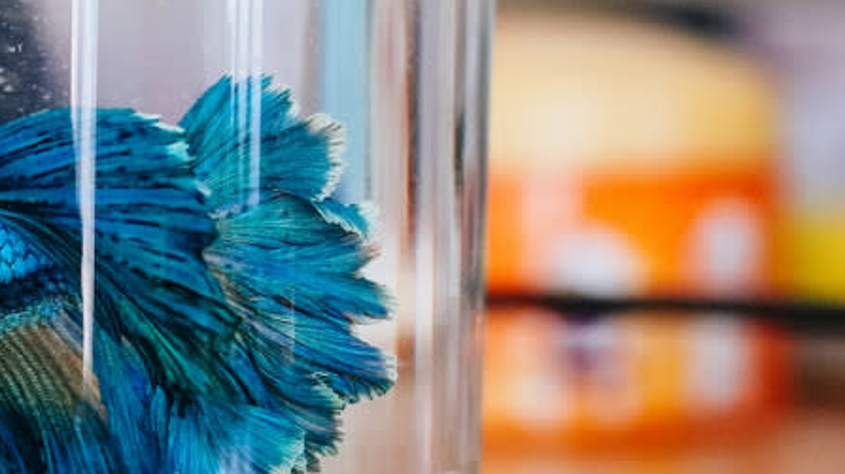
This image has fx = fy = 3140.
### Need to know if the spot at (365, 204) is further from the camera than the spot at (545, 431).
no

### Need to know if the spot at (150, 437) is further from the camera than the yellow lid.
no

### Tell me the distance from the camera to the spot at (747, 157).
about 737 mm

### Tell me the distance between the spot at (150, 437) and the yellow lid at (622, 99).
about 356 mm

### Checking: how far is the spot at (365, 204) from the spot at (747, 157)?
about 360 mm

